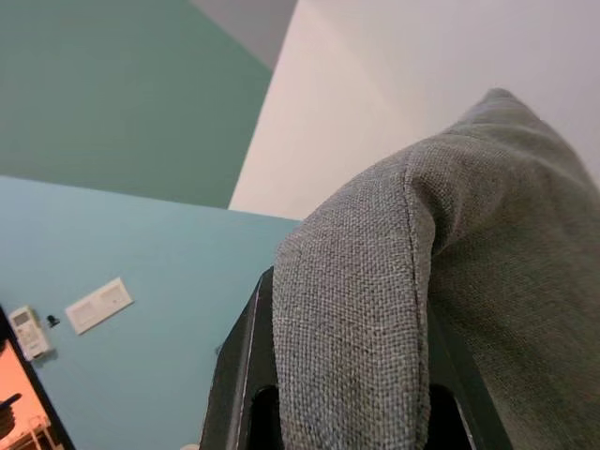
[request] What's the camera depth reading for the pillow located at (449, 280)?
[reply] 9.7 cm
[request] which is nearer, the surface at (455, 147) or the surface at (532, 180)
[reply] the surface at (455, 147)
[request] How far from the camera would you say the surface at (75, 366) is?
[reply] 95.4 cm
